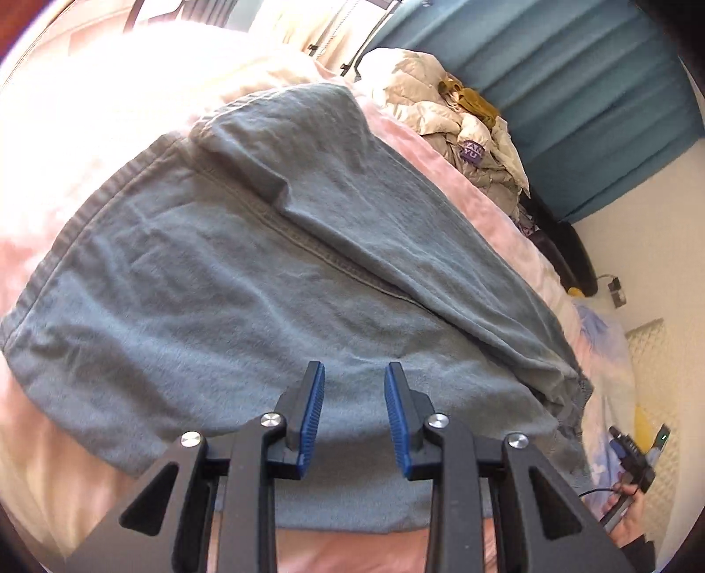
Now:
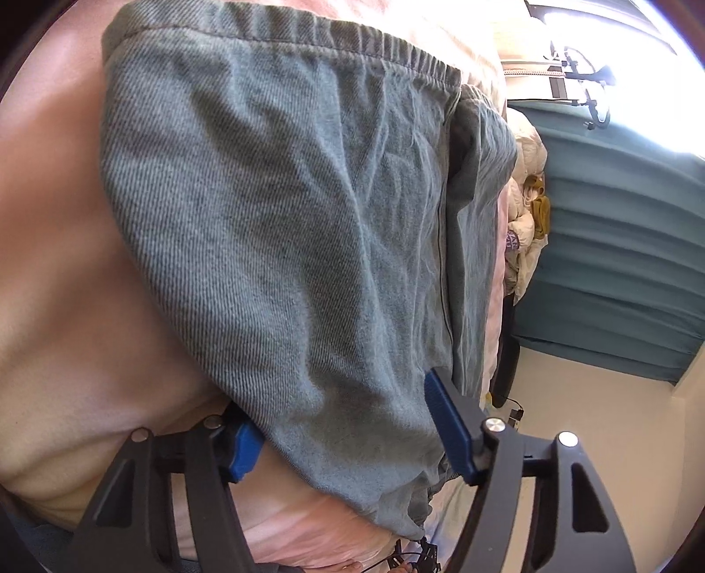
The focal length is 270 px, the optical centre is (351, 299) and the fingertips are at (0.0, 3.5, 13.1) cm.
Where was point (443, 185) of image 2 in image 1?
[242, 206]
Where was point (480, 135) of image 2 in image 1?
[232, 144]
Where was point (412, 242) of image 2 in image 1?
[212, 286]
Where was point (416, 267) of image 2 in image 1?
[251, 295]
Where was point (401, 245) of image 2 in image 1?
[200, 299]
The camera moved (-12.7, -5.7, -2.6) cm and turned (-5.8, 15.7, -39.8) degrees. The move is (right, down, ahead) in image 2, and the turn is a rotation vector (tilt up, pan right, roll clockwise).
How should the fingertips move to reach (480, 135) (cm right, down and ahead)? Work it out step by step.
In image 1: (232, 144)
Lens distortion: too large to triangulate
Estimated depth ≈ 16.7 cm
Right of the camera ≈ 10.3 cm
Down from the camera ≈ -13.0 cm
Offset = (right, down, depth) − fingertips = (10.3, -13.0, 16.7) − (0.0, 3.5, 13.1) = (10.3, -16.5, 3.6) cm
Between the fingers? no
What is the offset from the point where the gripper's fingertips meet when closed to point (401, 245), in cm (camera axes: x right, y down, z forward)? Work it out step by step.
In image 1: (200, 299)
Lens distortion: too large to triangulate
Estimated depth ≈ 13.7 cm
Right of the camera = (x − centre x) × depth / focal length = (401 − 351) × 13.7 / 270 = 2.5 cm
Down from the camera = (y − centre y) × depth / focal length = (245 − 299) × 13.7 / 270 = -2.7 cm
Offset = (right, down, depth) − fingertips = (2.5, -2.7, 13.7) − (0.0, 3.5, 13.1) = (2.5, -6.2, 0.6) cm
Between the fingers? no
